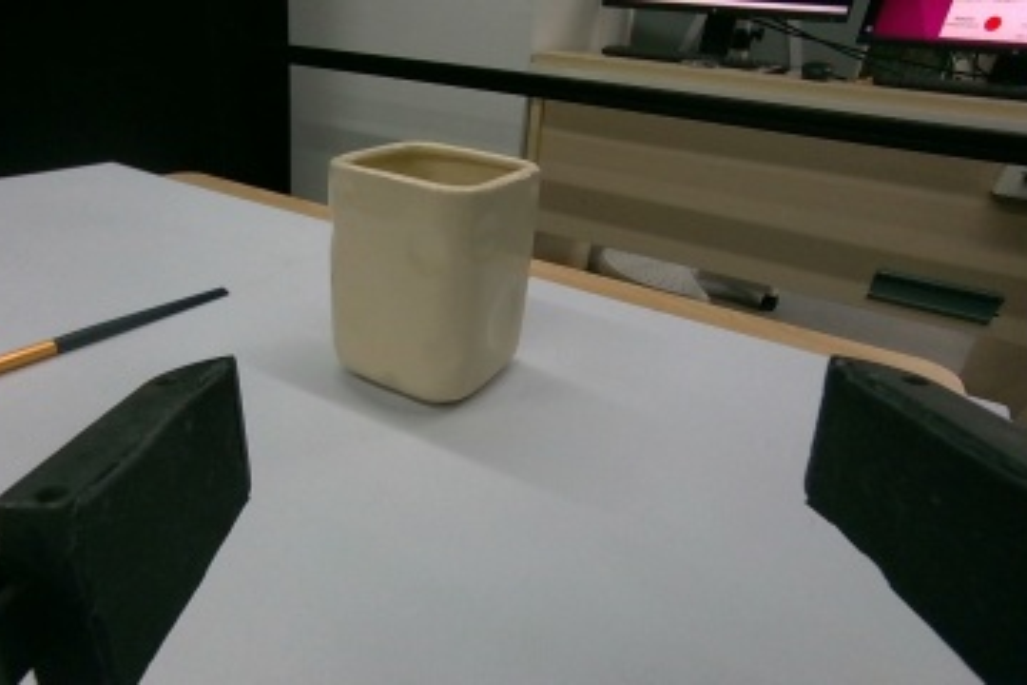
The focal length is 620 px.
* **distance from camera to the cup:** 24.9 centimetres
* **the cup len:** 13.3 centimetres
* **the cup grasp width:** 9.2 centimetres
